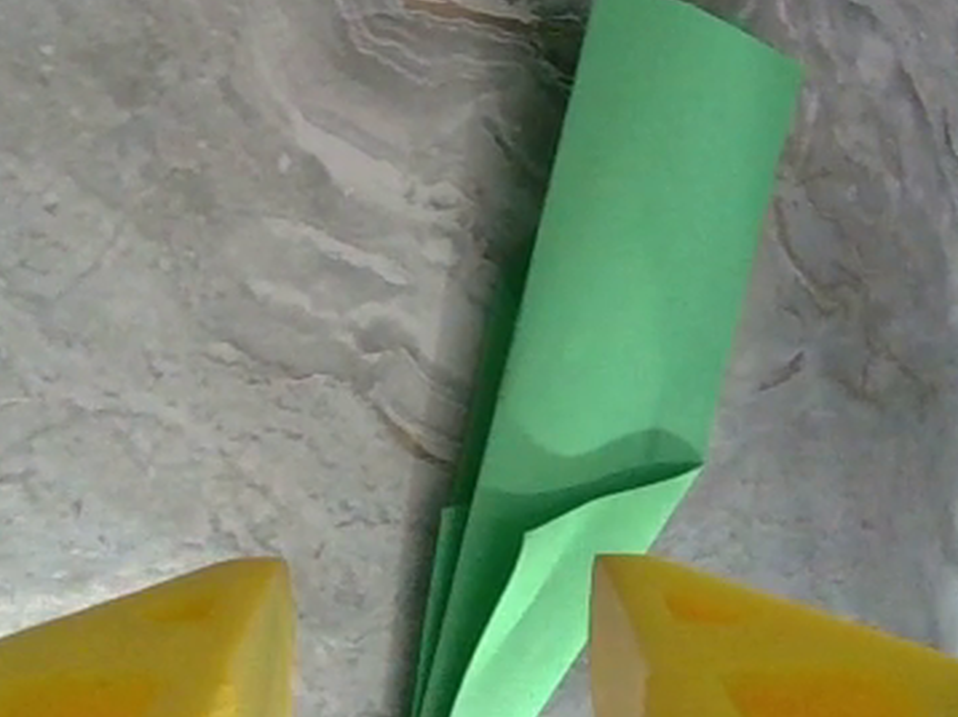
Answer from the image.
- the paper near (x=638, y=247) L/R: right
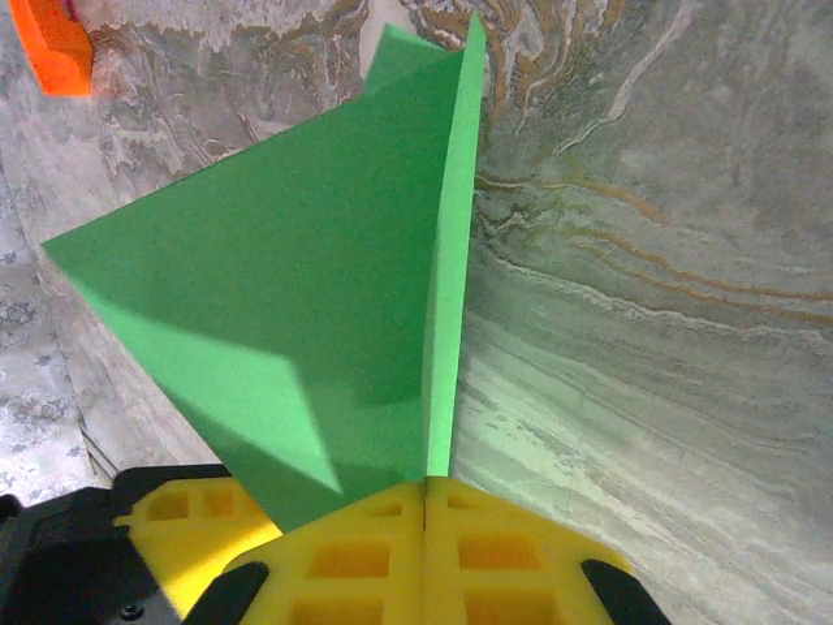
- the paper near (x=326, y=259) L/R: left
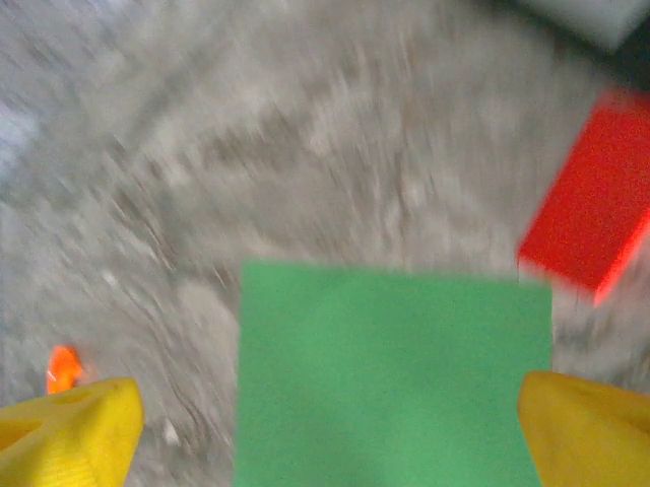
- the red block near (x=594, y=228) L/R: right
